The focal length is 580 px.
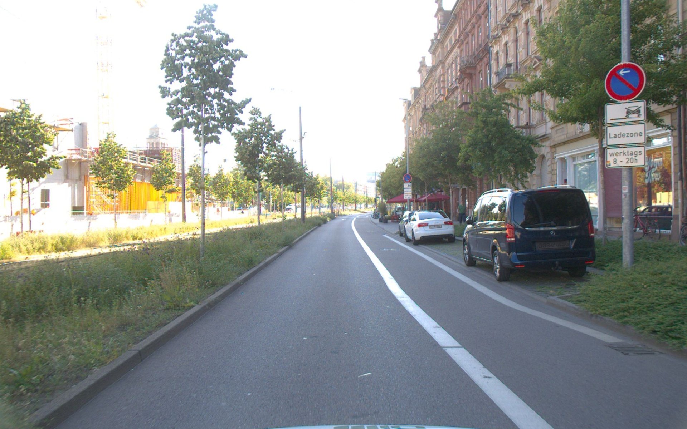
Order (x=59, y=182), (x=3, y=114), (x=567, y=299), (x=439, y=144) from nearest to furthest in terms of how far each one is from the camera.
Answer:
1. (x=567, y=299)
2. (x=439, y=144)
3. (x=3, y=114)
4. (x=59, y=182)

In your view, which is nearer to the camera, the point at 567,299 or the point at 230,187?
the point at 567,299

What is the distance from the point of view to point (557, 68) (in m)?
13.9

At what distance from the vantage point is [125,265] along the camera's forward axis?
997 cm

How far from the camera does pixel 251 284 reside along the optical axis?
11.2 metres

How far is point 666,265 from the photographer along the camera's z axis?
8059mm

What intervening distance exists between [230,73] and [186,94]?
1.85 metres

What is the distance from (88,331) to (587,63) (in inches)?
441

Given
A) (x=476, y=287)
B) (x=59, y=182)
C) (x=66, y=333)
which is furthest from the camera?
(x=59, y=182)

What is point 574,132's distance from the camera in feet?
89.9

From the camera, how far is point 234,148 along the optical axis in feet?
81.7

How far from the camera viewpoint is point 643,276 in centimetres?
798

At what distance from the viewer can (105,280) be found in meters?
9.47

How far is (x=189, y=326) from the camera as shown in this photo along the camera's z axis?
23.7ft

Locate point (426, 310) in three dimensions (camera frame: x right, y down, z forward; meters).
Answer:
(1.16, 1.42, 8.68)

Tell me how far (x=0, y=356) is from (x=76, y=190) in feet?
213

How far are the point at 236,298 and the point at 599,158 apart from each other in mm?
20319

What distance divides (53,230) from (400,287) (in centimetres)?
1901

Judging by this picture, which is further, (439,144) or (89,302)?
(439,144)

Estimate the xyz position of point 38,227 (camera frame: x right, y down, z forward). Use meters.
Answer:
(-13.60, 0.71, 25.29)

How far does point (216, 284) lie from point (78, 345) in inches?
183

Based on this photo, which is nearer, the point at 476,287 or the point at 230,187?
the point at 476,287

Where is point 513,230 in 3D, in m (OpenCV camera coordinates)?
(3.35, 0.37, 11.76)
